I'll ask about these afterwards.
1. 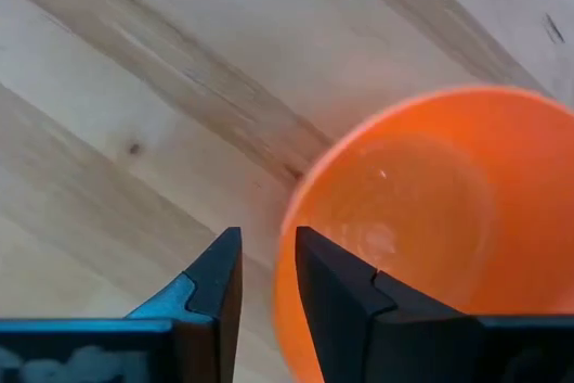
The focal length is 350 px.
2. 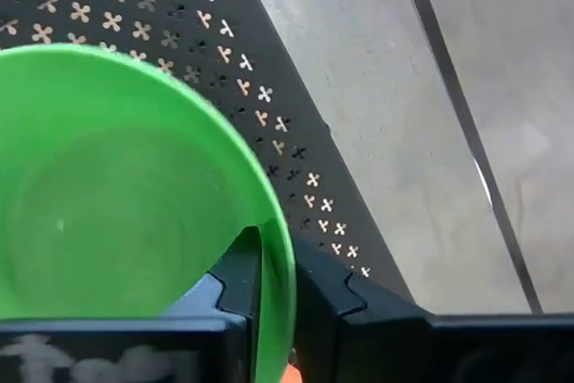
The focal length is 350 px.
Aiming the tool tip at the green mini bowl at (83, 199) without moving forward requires 7.1 cm to the left and 0.4 cm up.
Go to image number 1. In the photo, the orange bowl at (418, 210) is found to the right of the gripper.
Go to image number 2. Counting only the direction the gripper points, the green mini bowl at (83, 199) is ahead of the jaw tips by 2.7 cm.
